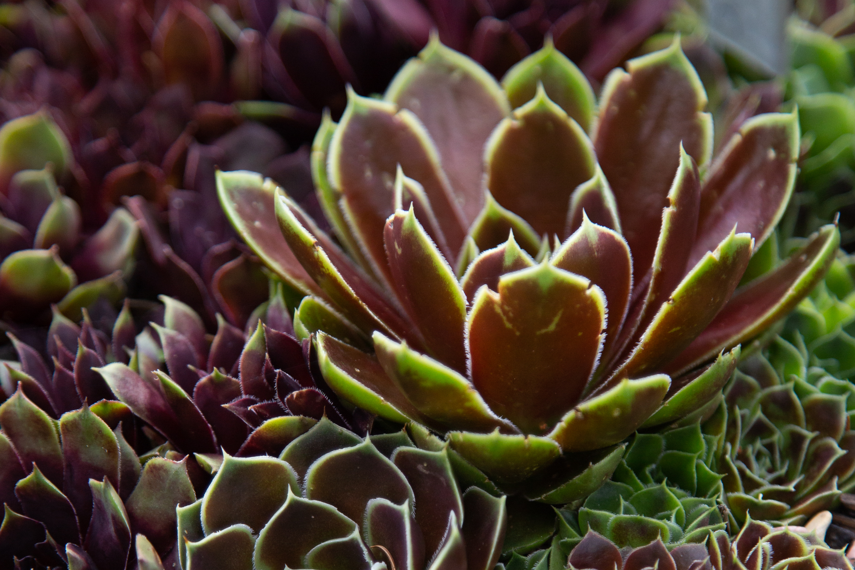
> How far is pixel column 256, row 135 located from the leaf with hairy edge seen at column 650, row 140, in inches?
3.1
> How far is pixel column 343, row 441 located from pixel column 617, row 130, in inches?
2.9
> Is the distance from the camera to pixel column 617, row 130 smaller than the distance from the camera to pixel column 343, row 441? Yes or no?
No
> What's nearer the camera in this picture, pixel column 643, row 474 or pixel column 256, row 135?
pixel column 643, row 474
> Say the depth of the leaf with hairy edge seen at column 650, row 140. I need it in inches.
7.4
